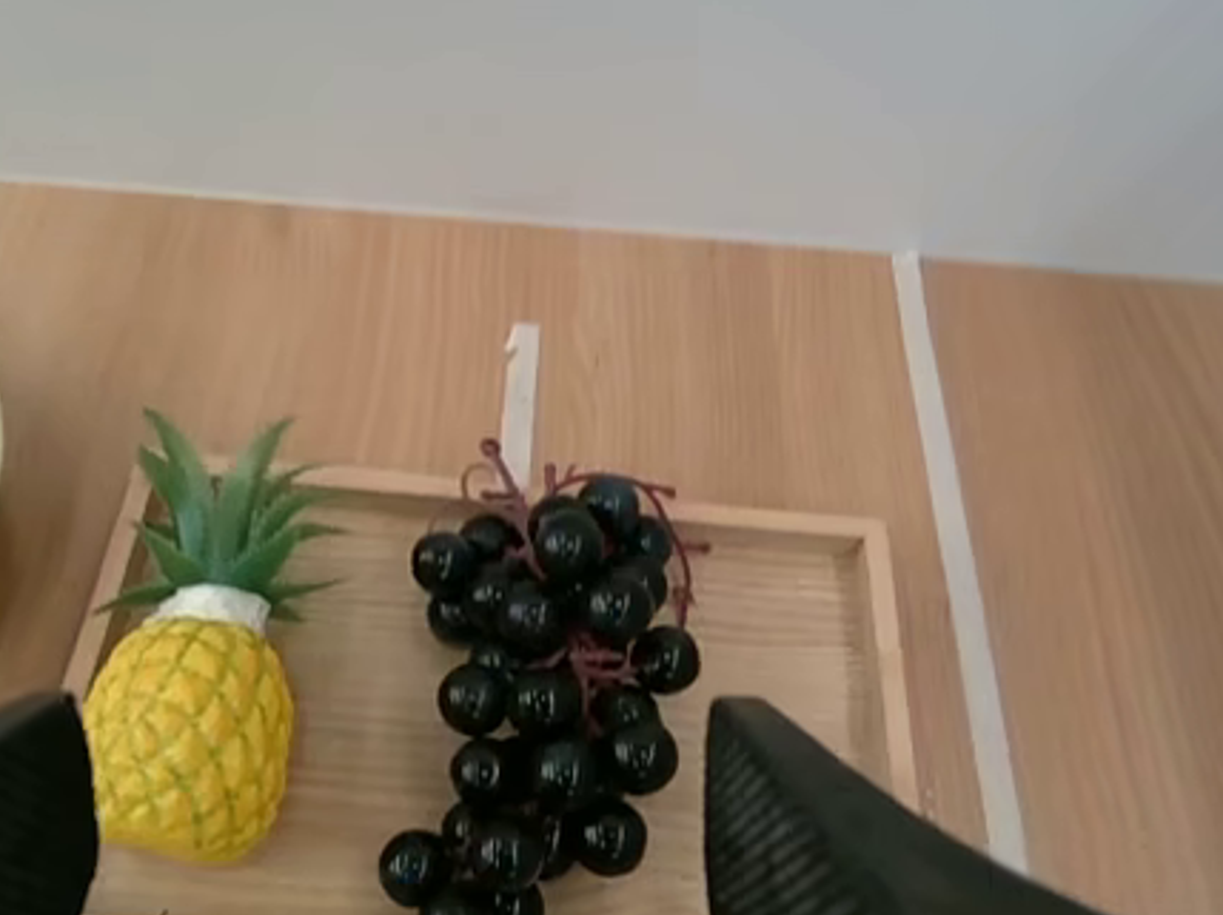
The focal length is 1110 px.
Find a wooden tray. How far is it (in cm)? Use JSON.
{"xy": [791, 619], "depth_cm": 37.6}
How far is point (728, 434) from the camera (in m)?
0.428
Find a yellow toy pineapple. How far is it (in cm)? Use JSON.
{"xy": [189, 705], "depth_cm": 29.2}
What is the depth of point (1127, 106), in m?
0.415
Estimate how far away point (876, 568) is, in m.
0.372
